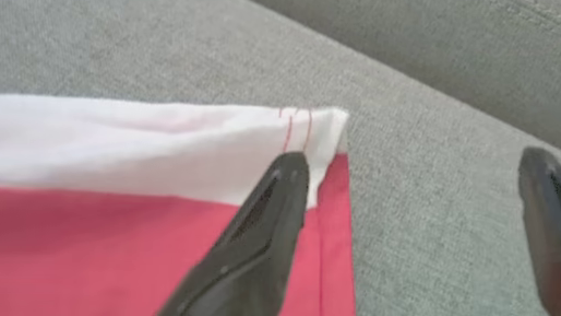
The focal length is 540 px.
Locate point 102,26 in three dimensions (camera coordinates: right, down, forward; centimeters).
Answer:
(-6.2, -4.7, 20.9)

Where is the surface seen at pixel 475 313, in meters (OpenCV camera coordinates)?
(0.058, 0.047, 0.157)

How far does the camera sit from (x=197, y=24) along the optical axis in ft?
0.716

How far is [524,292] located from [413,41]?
0.177 meters

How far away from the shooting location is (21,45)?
0.648ft

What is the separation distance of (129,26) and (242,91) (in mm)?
49

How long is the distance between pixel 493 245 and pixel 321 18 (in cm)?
19.2

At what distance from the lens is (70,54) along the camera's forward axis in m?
0.198

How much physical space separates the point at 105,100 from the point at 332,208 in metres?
0.075

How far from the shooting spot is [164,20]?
8.53 inches

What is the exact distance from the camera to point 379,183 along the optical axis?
0.181 meters

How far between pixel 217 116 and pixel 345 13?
0.562 ft

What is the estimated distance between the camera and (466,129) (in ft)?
0.669

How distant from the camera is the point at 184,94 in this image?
193 mm

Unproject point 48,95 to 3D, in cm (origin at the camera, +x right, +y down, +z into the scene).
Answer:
(-7.0, -2.0, 18.6)

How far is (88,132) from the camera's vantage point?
0.168m

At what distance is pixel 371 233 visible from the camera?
0.169 metres
